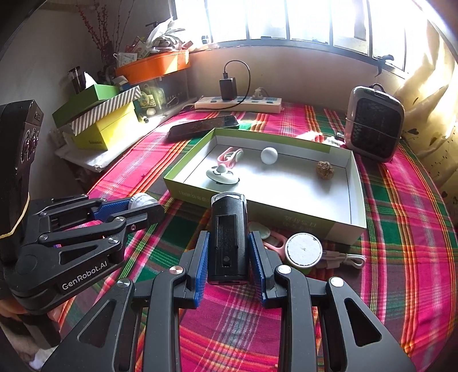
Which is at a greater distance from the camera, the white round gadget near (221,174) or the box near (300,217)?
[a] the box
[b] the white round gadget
b
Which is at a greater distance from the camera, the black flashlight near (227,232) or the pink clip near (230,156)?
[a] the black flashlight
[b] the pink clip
b
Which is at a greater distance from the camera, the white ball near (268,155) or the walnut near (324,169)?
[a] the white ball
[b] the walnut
a
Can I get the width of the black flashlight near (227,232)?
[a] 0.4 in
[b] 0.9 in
b
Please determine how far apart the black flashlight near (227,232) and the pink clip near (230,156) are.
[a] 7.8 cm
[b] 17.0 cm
b
